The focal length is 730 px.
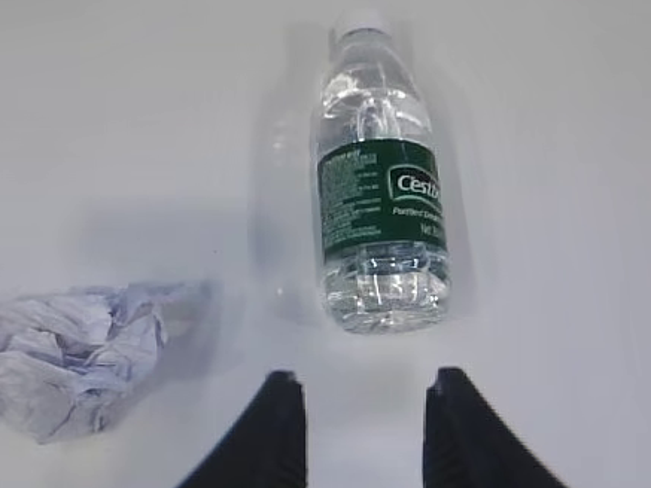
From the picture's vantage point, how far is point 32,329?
0.330 metres

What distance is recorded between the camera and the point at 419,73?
1.410 feet

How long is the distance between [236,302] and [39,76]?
0.583 ft

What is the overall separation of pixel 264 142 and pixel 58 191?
112mm

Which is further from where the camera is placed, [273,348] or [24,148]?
[24,148]

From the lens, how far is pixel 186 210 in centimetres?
39.6

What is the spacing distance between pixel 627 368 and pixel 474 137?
150 mm

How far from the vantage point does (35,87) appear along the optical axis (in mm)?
424

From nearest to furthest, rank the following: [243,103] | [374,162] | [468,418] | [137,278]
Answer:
[468,418]
[374,162]
[137,278]
[243,103]

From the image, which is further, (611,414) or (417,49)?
(417,49)

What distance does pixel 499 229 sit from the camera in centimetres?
39.1

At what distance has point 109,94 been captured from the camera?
42.3 centimetres

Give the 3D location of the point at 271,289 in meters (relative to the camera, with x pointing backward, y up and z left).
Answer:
(-0.379, -0.023, 0.028)

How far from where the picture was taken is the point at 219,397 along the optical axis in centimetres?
35.9

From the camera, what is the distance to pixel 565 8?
44.7 cm

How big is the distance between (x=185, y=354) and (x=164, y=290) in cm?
3.4

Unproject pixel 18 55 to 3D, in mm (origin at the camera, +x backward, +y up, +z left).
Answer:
(-432, 108, 175)

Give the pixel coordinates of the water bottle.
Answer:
(385,200)
